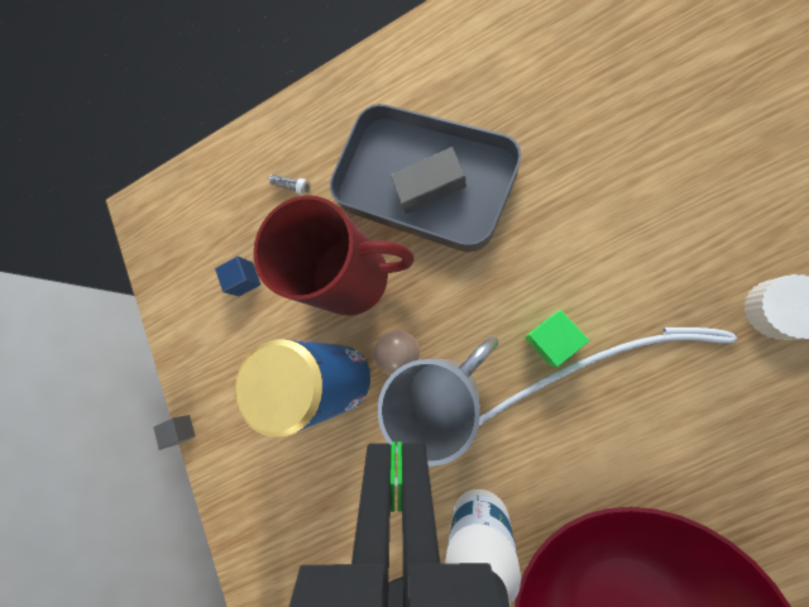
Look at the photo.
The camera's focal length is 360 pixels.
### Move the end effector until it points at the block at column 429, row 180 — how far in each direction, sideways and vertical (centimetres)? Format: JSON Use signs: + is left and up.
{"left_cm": -3.1, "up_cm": 12.5}

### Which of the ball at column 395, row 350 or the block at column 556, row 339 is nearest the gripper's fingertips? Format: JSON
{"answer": "ball"}

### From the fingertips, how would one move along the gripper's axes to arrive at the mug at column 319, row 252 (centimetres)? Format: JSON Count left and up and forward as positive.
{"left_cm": 8.1, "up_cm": 5.5, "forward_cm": 25.5}

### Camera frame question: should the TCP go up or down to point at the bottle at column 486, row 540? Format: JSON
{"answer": "down"}

